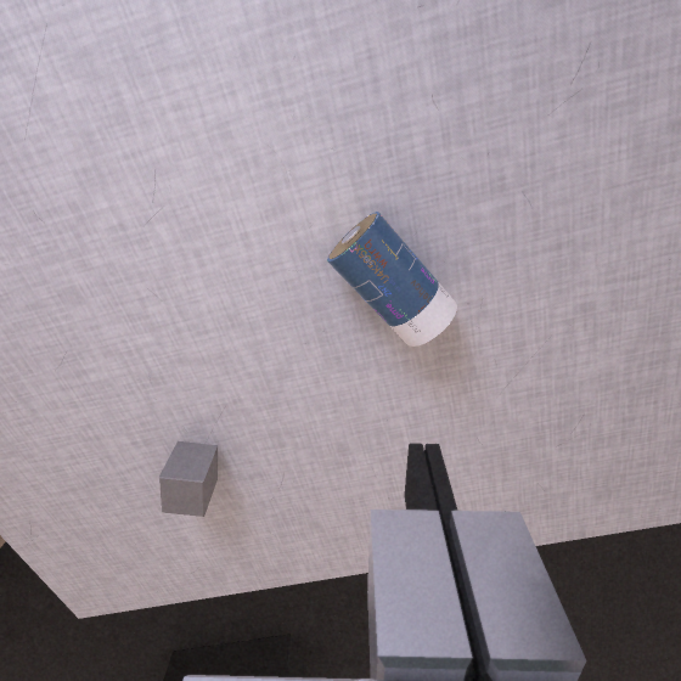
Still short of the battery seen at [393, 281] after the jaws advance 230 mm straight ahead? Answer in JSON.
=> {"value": false}
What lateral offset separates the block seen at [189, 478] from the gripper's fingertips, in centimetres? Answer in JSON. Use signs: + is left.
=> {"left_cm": 11.4}
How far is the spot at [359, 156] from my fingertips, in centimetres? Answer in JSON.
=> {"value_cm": 14.7}
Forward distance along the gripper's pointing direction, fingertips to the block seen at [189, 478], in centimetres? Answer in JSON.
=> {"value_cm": 9.5}
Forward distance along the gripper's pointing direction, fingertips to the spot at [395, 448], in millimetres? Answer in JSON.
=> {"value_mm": 129}
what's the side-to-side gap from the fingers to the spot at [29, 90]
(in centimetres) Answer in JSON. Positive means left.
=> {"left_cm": 16.2}
